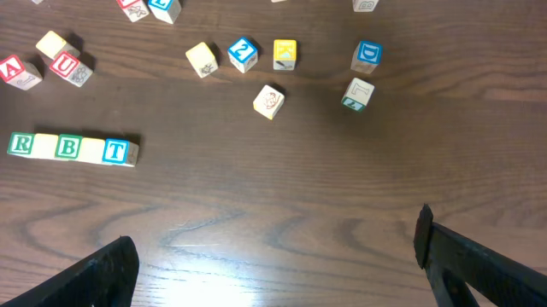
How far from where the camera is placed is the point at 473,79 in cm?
40.5

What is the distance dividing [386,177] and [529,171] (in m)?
0.202

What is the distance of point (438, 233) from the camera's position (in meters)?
0.085

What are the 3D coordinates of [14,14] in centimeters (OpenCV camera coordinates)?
(-38.0, -20.5, 40.9)

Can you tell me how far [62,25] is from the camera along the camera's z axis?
1.337ft

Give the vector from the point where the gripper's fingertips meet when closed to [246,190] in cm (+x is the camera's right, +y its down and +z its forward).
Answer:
(-3.2, 1.7, 27.8)

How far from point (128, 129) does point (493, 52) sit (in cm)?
54.6

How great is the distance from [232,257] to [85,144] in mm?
237

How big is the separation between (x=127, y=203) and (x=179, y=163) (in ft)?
0.280

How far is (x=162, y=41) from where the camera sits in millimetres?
406

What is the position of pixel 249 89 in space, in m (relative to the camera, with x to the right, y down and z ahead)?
(-0.030, -0.089, 0.396)

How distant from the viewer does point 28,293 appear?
61 mm

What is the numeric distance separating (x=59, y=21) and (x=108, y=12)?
0.073 meters

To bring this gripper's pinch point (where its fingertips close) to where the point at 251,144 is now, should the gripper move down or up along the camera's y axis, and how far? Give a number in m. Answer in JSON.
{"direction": "up", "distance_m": 0.045}

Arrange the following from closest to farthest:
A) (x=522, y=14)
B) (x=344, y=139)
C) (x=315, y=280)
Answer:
(x=315, y=280) → (x=344, y=139) → (x=522, y=14)

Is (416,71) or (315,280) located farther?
(416,71)

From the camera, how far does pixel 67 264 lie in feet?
1.163

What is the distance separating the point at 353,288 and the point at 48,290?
0.362 meters

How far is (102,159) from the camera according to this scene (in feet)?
1.135

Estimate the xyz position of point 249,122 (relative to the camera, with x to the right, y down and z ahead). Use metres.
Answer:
(-0.030, -0.042, 0.388)

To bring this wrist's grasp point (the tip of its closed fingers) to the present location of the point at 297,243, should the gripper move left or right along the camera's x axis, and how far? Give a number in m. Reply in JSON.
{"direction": "right", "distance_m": 0.036}

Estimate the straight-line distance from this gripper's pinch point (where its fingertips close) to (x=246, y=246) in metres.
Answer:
0.283

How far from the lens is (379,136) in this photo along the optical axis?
388 mm

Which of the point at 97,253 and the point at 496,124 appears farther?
the point at 496,124

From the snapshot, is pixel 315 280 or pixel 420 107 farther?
pixel 420 107

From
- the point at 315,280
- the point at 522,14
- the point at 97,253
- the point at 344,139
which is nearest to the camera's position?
the point at 97,253

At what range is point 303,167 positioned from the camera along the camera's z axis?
1.244 feet
